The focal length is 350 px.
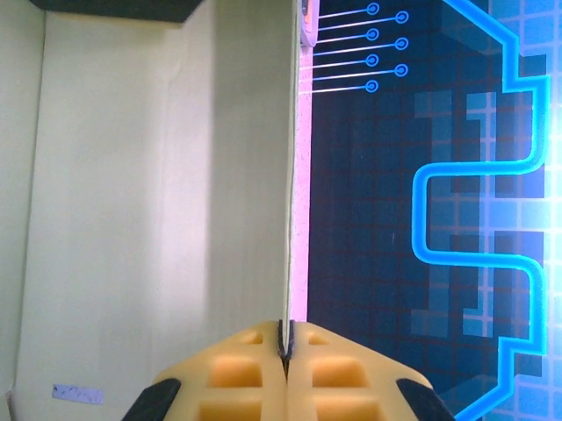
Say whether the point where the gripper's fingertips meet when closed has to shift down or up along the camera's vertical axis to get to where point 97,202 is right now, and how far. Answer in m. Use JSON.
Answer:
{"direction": "up", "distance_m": 0.041}

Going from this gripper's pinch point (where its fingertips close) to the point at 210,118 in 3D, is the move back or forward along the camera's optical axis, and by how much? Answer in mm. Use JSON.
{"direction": "forward", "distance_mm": 94}

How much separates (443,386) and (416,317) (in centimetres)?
9.2

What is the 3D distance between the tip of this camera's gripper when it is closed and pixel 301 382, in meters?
0.031

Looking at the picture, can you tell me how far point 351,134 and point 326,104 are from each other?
59 millimetres

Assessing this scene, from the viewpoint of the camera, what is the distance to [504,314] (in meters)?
0.422

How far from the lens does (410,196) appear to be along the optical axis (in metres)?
0.459

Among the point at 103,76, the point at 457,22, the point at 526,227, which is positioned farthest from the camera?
the point at 457,22

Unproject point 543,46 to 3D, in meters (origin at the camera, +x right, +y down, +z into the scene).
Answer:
(0.317, -0.204, 0.414)

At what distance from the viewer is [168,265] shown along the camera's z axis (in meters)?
0.191

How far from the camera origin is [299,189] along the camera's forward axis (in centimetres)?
45.3

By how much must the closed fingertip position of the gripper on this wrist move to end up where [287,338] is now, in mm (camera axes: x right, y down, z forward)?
(0, -6, -15)

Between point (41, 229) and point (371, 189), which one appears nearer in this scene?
point (41, 229)

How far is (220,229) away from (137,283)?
59 mm

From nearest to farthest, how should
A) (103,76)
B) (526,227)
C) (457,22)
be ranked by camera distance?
(103,76) < (526,227) < (457,22)

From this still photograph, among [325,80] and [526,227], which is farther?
[325,80]

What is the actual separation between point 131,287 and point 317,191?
0.342 metres

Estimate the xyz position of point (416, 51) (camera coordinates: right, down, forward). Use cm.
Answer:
(18.1, -22.0, 46.0)

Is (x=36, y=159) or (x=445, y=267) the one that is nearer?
(x=36, y=159)

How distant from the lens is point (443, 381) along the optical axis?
1.449ft

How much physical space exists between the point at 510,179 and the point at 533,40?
17.1cm

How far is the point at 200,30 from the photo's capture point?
18.8 cm

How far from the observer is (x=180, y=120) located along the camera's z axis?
0.634ft

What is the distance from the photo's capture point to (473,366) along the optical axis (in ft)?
1.416

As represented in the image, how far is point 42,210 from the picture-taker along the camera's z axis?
0.666ft

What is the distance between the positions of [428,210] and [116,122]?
1.274ft

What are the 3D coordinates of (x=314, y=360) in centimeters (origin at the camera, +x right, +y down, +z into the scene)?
(0.7, 3.0, 7.0)
